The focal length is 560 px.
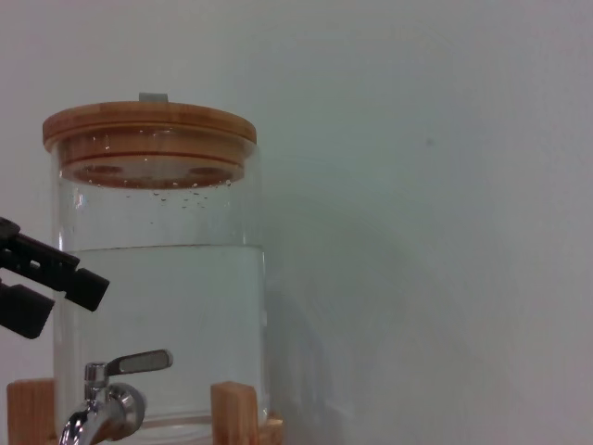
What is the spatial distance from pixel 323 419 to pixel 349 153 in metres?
0.234

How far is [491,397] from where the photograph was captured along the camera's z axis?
1.372 ft

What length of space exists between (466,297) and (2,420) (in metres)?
0.645

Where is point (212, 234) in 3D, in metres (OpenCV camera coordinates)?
(-0.061, 0.006, 0.379)

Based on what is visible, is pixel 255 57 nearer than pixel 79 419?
No

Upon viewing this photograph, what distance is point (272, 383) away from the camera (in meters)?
0.526

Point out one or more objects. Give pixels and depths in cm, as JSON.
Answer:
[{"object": "faucet", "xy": [107, 405], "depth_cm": 32.6}, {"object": "lever", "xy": [140, 362], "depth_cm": 31.4}]

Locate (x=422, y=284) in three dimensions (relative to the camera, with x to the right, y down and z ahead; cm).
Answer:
(9.6, 4.7, 44.9)

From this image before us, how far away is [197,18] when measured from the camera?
599 millimetres

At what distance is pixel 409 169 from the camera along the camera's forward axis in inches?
18.09

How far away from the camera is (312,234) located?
1.664 feet

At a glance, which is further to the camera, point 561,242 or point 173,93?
point 173,93

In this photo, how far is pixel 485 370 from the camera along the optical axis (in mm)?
421

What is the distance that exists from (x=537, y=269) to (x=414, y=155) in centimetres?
12.9

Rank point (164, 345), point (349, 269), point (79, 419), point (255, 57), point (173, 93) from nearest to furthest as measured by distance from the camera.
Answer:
point (79, 419) < point (164, 345) < point (349, 269) < point (255, 57) < point (173, 93)

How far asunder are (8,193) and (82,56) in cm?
21.9

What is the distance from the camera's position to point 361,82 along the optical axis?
19.22 inches

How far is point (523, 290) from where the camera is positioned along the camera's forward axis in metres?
0.408
